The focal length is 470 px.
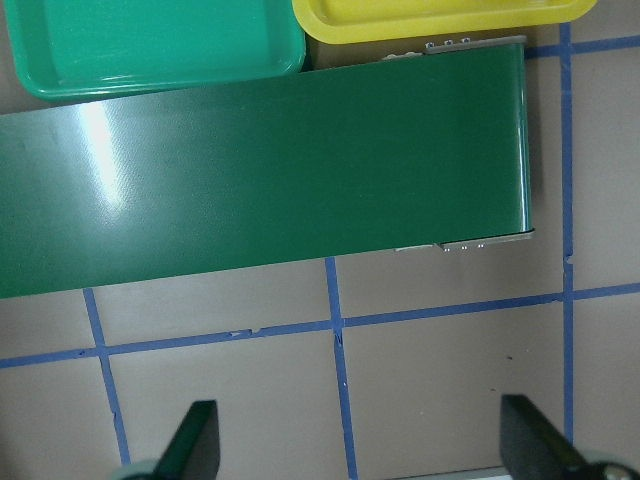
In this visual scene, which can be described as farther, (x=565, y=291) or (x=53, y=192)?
(x=565, y=291)

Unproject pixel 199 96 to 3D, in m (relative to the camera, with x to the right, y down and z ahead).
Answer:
(-0.096, -0.113, 0.366)

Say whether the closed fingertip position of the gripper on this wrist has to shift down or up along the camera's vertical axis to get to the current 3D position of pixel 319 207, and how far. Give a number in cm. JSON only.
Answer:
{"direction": "up", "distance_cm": 8.4}

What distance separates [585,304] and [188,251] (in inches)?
15.56

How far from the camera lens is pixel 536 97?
43.3cm

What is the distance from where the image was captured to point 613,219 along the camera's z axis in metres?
0.458

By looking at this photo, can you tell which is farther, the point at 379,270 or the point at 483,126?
the point at 379,270

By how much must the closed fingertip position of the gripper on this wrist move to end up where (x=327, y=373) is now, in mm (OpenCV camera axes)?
(-6, 83, 330)

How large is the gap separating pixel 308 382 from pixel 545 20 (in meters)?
0.406

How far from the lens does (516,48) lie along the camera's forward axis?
359mm

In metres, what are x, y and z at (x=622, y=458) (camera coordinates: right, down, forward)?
(0.335, 0.243, 0.514)

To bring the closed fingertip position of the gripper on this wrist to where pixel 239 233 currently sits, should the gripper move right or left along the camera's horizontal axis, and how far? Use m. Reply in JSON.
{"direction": "left", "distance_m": 0.080}

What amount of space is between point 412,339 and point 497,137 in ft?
0.724

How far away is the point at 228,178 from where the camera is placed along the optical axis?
37.8 centimetres

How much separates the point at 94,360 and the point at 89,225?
178 mm

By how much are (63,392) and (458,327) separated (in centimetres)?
42.2

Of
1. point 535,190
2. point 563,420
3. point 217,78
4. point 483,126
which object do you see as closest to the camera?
point 483,126

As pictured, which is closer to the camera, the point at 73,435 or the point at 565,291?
the point at 565,291

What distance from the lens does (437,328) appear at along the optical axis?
480 mm

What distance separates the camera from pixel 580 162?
1.463ft

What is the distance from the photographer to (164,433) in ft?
1.654

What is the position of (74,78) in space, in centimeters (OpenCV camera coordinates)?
(-22.6, -14.8, 42.4)

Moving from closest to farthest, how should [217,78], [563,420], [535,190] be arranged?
[217,78] < [535,190] < [563,420]

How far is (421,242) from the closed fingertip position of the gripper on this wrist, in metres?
0.244

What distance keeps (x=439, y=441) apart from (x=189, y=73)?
1.489ft

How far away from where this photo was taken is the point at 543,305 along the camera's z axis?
476mm

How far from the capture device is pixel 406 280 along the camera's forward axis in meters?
0.470
